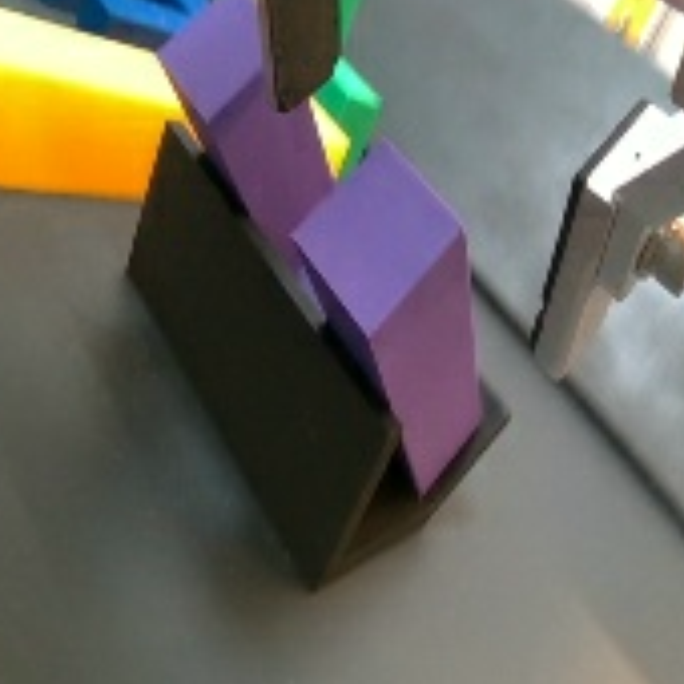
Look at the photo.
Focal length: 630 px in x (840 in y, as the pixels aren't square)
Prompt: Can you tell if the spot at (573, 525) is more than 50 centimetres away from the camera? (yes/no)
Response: no

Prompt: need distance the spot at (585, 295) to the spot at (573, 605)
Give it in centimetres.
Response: Best guess: 16.2 centimetres.

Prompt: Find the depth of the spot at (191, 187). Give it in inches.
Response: Estimated at 8.3 inches.

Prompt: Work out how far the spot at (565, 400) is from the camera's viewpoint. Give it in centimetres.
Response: It's about 36.2 centimetres away.

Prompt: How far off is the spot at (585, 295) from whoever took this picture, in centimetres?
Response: The camera is 10.9 centimetres from the spot at (585, 295).

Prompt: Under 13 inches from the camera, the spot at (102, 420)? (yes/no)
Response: yes

